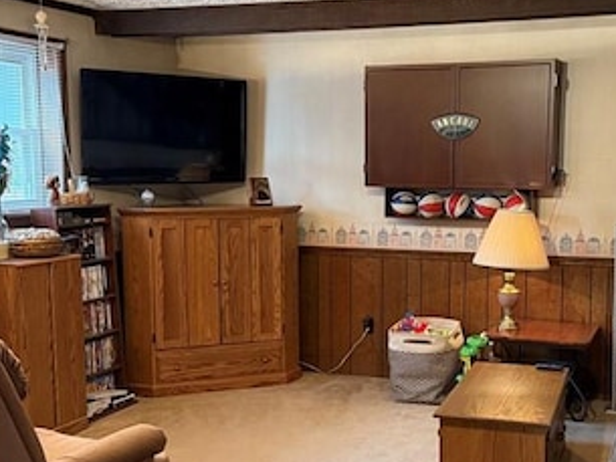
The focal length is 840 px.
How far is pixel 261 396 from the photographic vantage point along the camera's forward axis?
17.2ft

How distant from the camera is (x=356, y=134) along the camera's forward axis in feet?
18.8

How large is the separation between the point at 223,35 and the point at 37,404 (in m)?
2.68

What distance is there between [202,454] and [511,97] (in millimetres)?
2773

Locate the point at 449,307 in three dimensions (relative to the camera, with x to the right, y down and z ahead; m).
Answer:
(0.95, 0.51, 5.53)

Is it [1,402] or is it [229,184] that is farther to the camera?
[229,184]

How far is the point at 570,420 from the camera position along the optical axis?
15.5ft

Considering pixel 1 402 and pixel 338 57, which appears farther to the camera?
pixel 338 57

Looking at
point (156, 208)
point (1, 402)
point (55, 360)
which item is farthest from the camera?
point (156, 208)

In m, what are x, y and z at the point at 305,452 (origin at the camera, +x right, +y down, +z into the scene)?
(-0.01, 1.13, 4.23)

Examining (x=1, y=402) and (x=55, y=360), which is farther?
(x=55, y=360)

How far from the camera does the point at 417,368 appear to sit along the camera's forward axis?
16.7 ft

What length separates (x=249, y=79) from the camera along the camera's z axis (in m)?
6.01

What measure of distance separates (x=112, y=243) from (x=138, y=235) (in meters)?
0.18

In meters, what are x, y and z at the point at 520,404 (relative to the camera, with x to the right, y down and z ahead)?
(0.94, 0.77, 3.64)

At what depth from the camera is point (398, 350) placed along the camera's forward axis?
16.8 ft

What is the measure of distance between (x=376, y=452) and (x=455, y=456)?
2.50ft

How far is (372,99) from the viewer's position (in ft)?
18.0

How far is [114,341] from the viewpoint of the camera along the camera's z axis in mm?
5330

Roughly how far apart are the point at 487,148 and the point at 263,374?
2.05 m

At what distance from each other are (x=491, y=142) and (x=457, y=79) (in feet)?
1.49

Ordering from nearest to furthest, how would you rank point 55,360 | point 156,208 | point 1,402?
point 1,402
point 55,360
point 156,208

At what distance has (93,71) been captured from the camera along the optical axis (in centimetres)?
536
